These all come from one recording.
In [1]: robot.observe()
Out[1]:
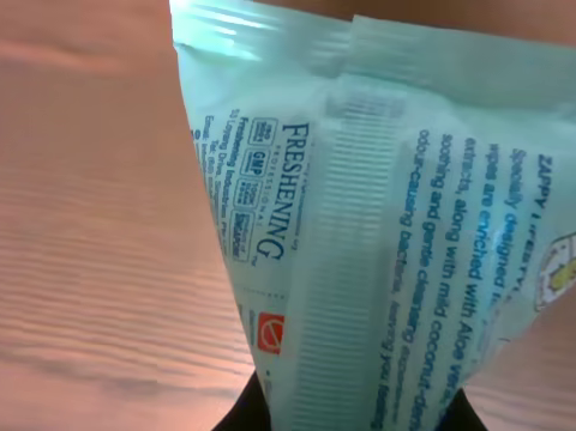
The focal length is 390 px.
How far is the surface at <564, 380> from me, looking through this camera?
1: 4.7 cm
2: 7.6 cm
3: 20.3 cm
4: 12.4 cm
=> 3
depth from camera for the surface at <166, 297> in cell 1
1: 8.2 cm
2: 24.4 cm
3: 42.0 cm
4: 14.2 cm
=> 2
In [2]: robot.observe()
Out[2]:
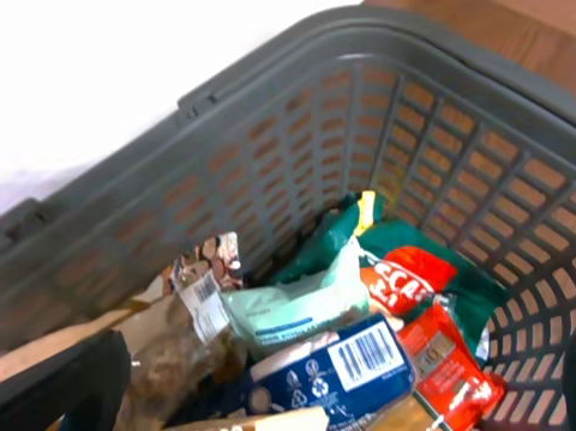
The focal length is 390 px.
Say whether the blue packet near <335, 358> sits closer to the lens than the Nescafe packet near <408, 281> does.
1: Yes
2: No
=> 1
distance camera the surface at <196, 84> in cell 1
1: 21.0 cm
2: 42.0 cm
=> 1
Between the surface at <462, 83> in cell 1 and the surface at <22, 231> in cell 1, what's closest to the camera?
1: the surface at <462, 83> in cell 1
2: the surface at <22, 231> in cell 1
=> 1
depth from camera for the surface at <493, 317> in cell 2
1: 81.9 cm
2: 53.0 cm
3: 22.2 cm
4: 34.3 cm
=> 4
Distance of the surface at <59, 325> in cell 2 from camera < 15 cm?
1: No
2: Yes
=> 1
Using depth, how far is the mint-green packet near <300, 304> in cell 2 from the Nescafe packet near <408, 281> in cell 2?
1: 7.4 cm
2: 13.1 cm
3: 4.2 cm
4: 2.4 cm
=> 2
